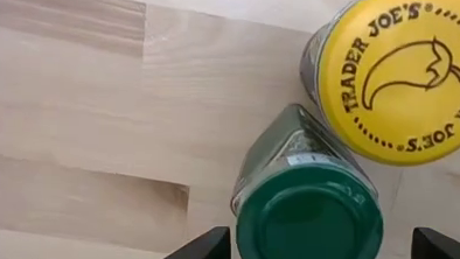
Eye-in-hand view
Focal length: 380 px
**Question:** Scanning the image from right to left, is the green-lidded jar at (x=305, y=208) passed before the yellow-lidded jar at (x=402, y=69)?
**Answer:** No

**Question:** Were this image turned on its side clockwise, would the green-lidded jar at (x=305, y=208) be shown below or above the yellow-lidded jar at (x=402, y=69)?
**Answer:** Above

